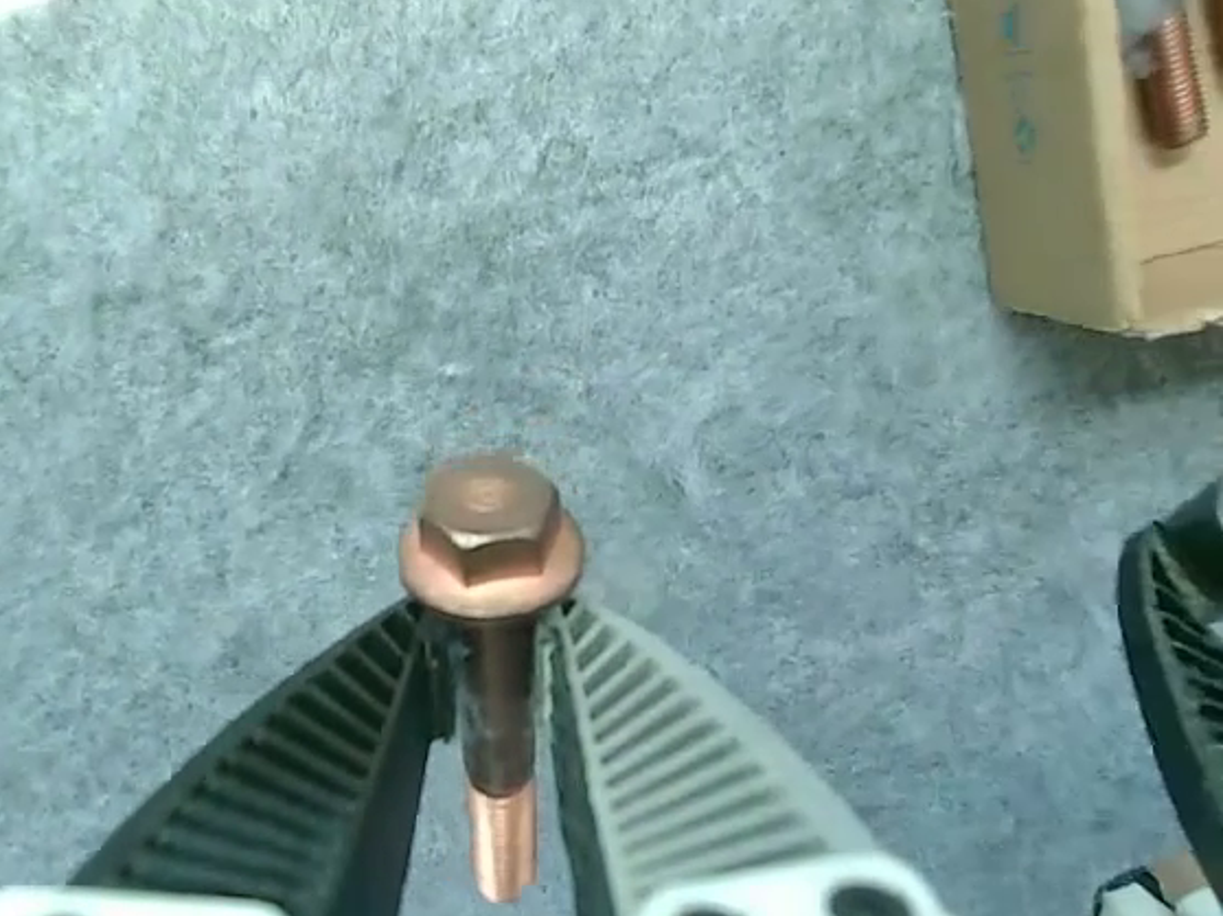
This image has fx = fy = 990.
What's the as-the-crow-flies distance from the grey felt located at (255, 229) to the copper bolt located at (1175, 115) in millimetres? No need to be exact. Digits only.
202
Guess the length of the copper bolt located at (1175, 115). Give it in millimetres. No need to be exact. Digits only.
25
